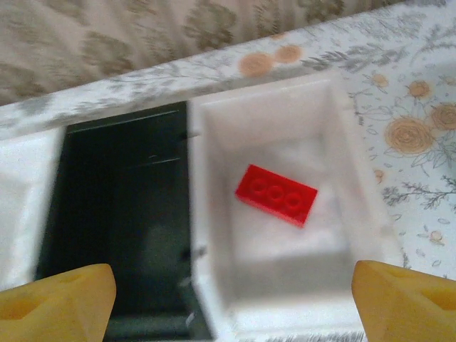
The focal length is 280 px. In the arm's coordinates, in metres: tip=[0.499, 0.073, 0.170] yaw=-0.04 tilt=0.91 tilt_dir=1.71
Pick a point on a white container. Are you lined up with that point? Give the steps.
White container: at (269, 278)
Spot straight below the gripper: (272, 293)
Gap right in the picture ~ -0.001 m
Gap up in the picture ~ 0.012 m
Picture right, in the arm's axes = (cos(yaw), sin(yaw)) = (cos(-0.04), sin(-0.04)) = (0.999, -0.040)
Picture up, in the arm's axes = (-sin(yaw), cos(yaw)) = (0.040, 0.999)
Move = gap right * picture right + gap up * picture up = -0.001 * (0.999, -0.040) + 0.012 * (0.040, 0.999) = (-0.001, 0.012) m
Target = tip + move = (0.499, 0.073) + (-0.001, 0.012) = (0.498, 0.085) m
Length of the move = sqrt((-0.001)**2 + 0.012**2) = 0.012 m
Lined up (within 0.02 m)? 0.012 < 0.02, so yes
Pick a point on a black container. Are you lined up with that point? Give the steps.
Black container: at (119, 214)
Spot straight below the gripper: (272, 293)
Gap right in the picture ~ -0.150 m
Gap up in the picture ~ 0.078 m
Picture right, in the arm's axes = (cos(yaw), sin(yaw)) = (cos(-0.04), sin(-0.04)) = (0.999, -0.040)
Picture up, in the arm's axes = (-sin(yaw), cos(yaw)) = (0.040, 0.999)
Move = gap right * picture right + gap up * picture up = -0.150 * (0.999, -0.040) + 0.078 * (0.040, 0.999) = (-0.147, 0.084) m
Target = tip + move = (0.499, 0.073) + (-0.147, 0.084) = (0.352, 0.157) m
Length of the move = sqrt((-0.147)**2 + 0.084**2) = 0.169 m
Lined up (within 0.02 m)? 0.169 >= 0.02, so no
